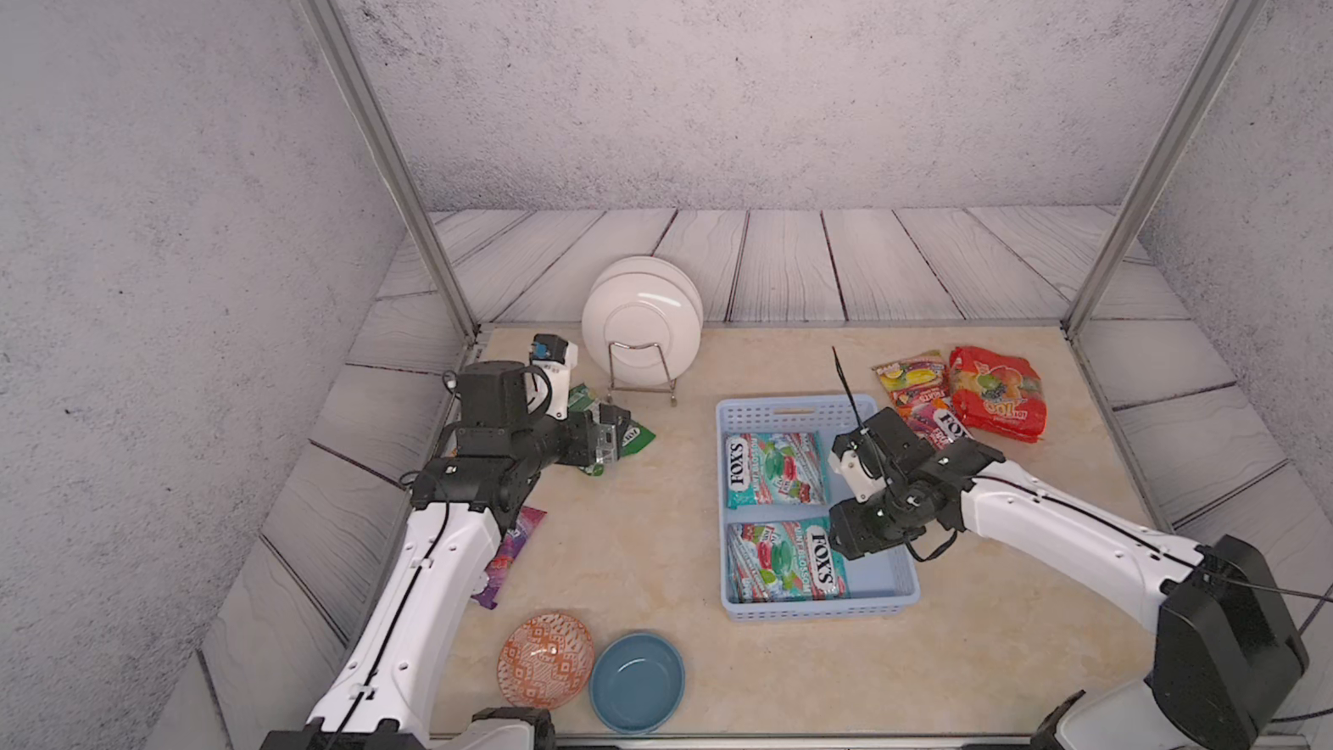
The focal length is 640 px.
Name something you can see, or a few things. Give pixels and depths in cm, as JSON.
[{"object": "wire plate stand", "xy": [672, 388], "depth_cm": 110.8}, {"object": "blue ceramic bowl", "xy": [638, 682], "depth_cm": 81.3}, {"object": "orange patterned bowl", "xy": [545, 659], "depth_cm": 83.3}, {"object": "white plate", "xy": [644, 314], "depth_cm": 103.4}]
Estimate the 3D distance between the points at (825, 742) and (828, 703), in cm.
4.4
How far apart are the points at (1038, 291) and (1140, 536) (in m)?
0.827
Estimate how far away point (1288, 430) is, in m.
0.795
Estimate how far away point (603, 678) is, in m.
0.805
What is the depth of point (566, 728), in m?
0.785
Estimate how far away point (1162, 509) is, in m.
1.027
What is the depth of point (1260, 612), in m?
0.447
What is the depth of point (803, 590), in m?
0.875
